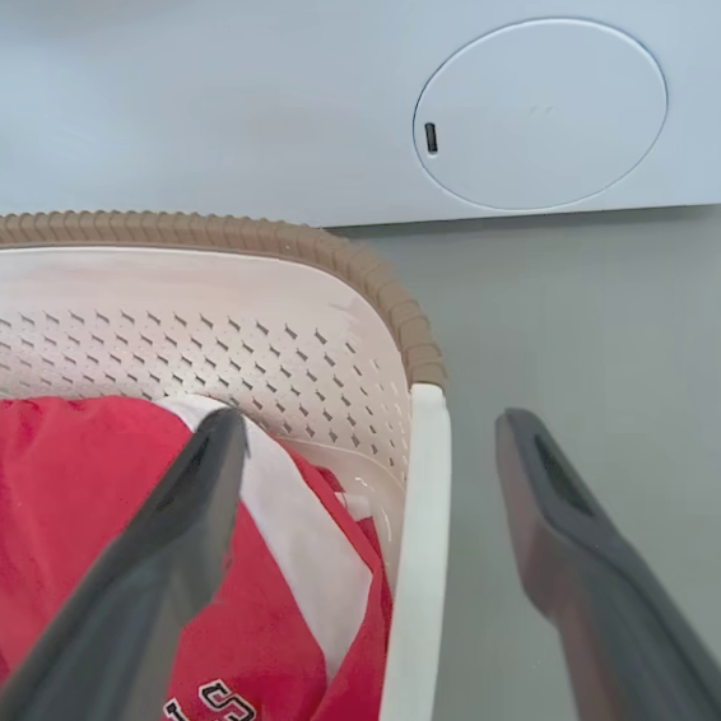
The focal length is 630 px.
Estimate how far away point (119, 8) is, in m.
0.267
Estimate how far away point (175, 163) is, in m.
0.356
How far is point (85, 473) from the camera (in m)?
0.262
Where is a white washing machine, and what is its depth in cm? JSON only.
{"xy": [181, 52], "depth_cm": 28.7}
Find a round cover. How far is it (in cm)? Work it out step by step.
Pixel: (539, 112)
Endpoints: (414, 114), (665, 114)
Size in the image = 665 - 414 = 251 px
True size ≈ 11.8 cm
Distance = focal length * true size / size in the image = 630 * 11.8 / 251 = 29.6 cm
